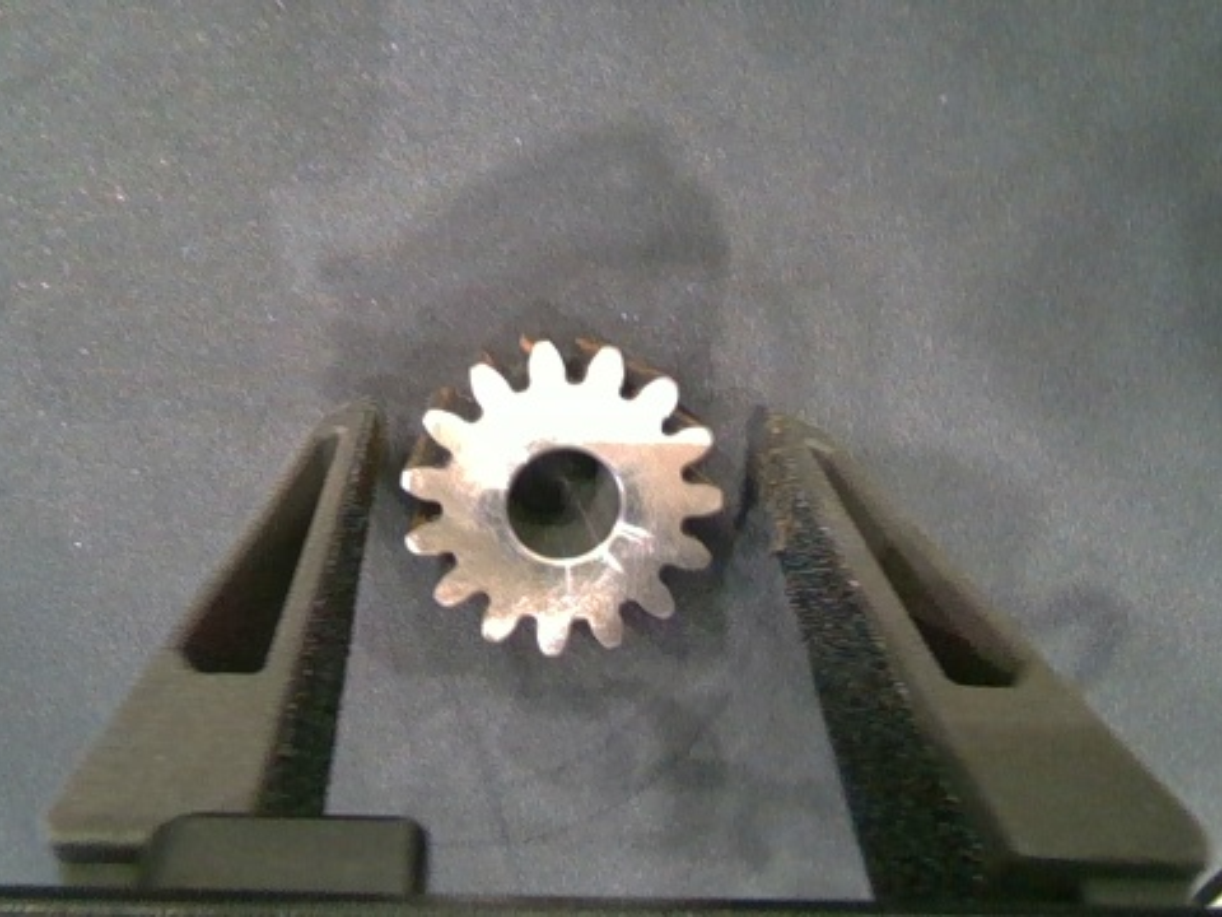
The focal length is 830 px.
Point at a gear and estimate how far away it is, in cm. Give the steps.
Pixel: (563, 495)
Edges: (550, 344), (573, 620)
Apparent span = sqrt((573 - 550)^2 + (620 - 344)^2) = 277 px
Physical span ≈ 3.9 cm
Distance from the camera = focal length * physical span / apparent span = 830 * 3.9 / 277 = 11.7 cm
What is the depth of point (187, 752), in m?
0.068
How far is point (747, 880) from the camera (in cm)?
14.8
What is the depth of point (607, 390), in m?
0.113
